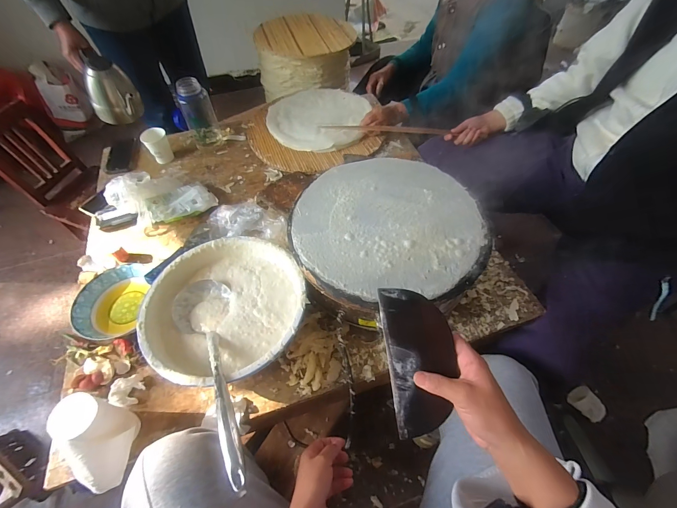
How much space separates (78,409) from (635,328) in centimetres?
146.9

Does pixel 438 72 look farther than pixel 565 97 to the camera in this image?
Yes

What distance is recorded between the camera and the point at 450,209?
0.61 metres

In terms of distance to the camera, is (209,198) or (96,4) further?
(96,4)

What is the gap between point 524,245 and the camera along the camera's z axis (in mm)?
1258

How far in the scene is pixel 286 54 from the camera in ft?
3.50

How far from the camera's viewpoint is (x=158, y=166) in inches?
38.46

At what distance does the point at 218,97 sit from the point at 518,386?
2.32 metres

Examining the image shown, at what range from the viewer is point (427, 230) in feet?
1.90

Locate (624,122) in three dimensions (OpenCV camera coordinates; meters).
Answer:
(0.550, -0.253, 0.623)

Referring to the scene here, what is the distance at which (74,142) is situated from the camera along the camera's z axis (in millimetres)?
1848

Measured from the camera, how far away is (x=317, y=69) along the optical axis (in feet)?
3.76

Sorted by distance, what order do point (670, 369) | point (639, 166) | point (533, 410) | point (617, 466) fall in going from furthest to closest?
point (670, 369), point (617, 466), point (639, 166), point (533, 410)

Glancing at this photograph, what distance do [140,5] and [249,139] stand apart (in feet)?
1.89

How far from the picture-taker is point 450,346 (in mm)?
368

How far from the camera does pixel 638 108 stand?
0.59m

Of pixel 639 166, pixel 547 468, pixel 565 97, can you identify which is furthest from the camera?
pixel 565 97

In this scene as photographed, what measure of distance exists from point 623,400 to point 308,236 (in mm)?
1144

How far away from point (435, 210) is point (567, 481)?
0.43 metres

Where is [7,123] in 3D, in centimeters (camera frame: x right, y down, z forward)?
(-109.8, -43.3, 102.0)

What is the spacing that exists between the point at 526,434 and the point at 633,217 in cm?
65.2

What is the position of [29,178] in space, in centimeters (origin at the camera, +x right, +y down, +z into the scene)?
(-107.5, -26.2, 107.2)

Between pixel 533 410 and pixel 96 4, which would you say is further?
pixel 96 4
